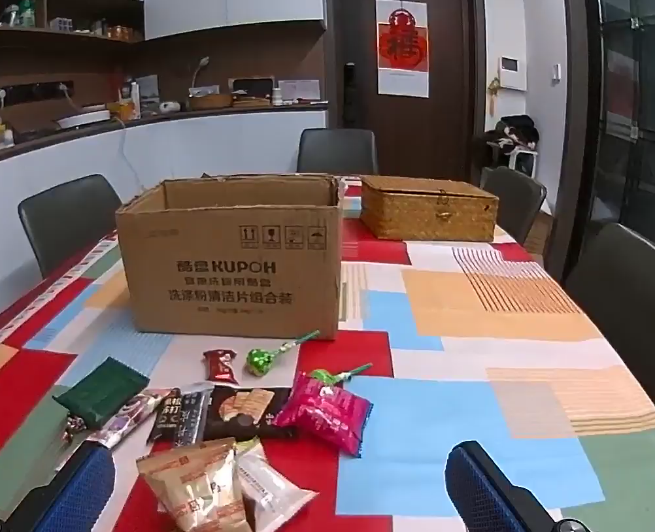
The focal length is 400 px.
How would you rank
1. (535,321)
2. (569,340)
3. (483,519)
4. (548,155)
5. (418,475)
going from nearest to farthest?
(483,519) → (418,475) → (569,340) → (535,321) → (548,155)

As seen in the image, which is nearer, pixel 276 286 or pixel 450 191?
pixel 276 286

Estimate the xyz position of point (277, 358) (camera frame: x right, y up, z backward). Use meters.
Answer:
(-0.050, -0.093, -0.398)

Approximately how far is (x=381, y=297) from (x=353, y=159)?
147.9cm

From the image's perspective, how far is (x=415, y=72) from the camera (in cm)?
238.4

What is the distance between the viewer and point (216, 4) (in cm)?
182.9

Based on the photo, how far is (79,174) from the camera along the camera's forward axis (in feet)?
4.342

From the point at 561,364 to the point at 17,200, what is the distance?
1.412m

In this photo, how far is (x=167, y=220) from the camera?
371 millimetres

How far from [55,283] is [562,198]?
7.035 ft

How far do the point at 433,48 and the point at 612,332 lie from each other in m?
2.353

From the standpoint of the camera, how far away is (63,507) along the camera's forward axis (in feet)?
0.209

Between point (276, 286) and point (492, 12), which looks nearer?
point (276, 286)

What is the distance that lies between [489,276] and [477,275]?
2.2 cm

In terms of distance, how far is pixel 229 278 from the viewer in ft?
1.306

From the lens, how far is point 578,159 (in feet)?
5.646

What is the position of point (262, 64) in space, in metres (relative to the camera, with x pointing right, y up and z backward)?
(-0.357, 1.244, -2.226)

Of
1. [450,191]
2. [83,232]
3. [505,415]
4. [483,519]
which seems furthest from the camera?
[83,232]

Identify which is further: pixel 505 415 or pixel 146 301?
pixel 146 301

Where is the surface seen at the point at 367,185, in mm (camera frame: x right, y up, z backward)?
(78, 157, -775)

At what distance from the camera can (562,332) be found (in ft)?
1.495

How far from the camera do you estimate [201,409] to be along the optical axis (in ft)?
0.929

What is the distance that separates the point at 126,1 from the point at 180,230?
7.234 feet
